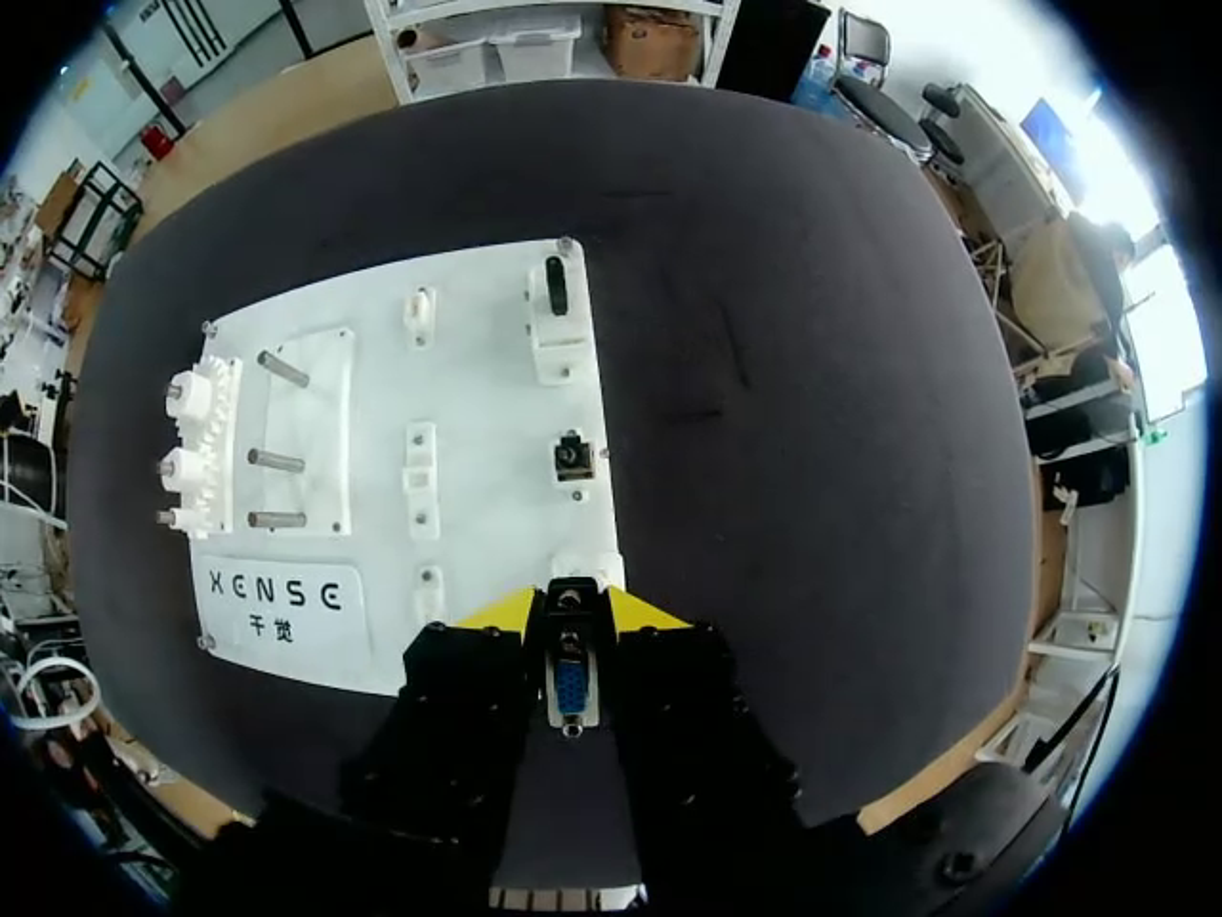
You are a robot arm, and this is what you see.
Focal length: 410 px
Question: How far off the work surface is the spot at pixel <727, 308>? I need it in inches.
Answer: 0.0

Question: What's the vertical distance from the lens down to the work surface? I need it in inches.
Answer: 8.1

